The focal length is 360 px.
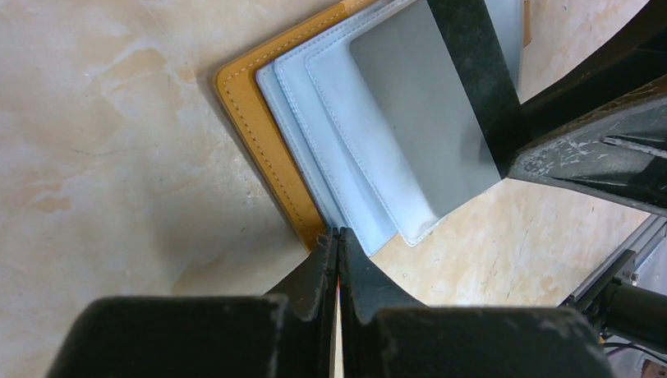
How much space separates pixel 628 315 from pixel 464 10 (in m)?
0.431

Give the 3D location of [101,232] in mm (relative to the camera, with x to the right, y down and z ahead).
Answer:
(-68, 13, 104)

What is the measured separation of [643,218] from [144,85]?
25.52 inches

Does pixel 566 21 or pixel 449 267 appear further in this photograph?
pixel 566 21

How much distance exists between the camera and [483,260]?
0.797 ft

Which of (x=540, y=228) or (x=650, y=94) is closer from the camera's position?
(x=650, y=94)

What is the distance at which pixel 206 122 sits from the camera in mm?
116

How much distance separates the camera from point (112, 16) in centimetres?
9.6

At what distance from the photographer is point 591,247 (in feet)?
1.263

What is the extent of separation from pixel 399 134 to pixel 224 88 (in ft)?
0.221

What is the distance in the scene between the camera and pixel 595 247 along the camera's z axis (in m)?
0.390

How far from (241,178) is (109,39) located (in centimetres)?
5.6

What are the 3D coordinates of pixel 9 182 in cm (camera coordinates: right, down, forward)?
(-8.2, -0.2, 9.0)

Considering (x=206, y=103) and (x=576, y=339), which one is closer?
(x=576, y=339)

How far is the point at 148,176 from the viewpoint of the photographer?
0.355 ft

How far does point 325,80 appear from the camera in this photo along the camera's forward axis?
126 millimetres

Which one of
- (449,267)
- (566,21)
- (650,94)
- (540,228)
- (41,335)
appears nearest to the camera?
(41,335)

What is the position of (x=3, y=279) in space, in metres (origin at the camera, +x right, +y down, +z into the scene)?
(-0.086, 0.024, 0.092)

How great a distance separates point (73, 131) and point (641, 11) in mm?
217

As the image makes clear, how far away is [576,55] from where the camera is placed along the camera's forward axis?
10.74 inches

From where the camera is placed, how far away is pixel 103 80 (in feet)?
0.319

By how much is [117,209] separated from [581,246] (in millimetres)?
418

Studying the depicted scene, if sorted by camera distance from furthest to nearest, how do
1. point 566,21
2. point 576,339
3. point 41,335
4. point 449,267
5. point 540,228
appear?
point 540,228, point 566,21, point 449,267, point 41,335, point 576,339
